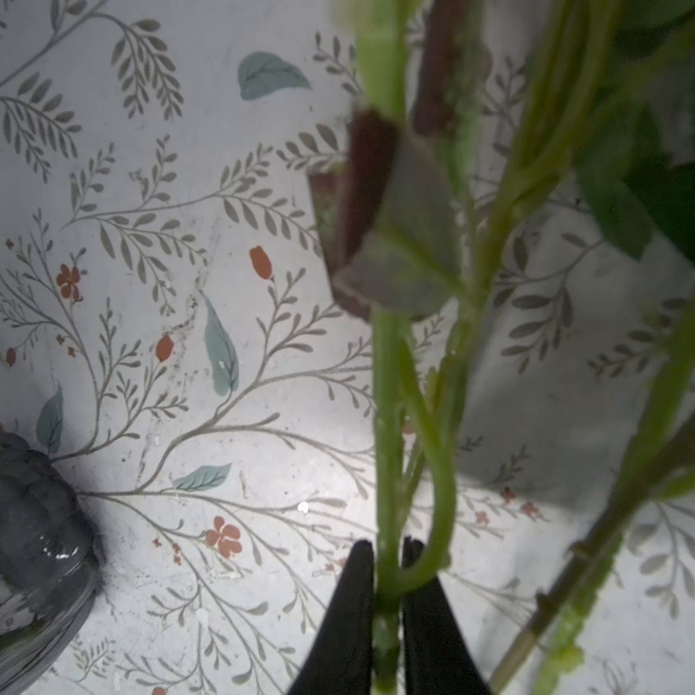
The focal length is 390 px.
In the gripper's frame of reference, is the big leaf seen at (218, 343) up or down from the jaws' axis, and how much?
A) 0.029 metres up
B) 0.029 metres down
A)
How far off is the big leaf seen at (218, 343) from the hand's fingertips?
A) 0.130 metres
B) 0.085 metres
B)
